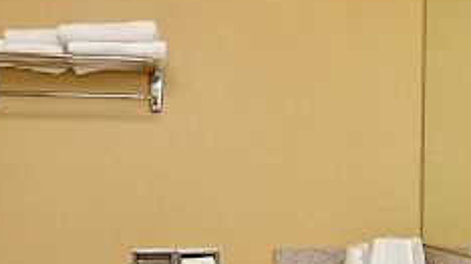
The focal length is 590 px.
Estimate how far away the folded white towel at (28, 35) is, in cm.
181.2
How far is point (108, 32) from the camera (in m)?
1.813
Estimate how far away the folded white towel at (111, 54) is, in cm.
180.9
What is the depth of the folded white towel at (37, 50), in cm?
179.4
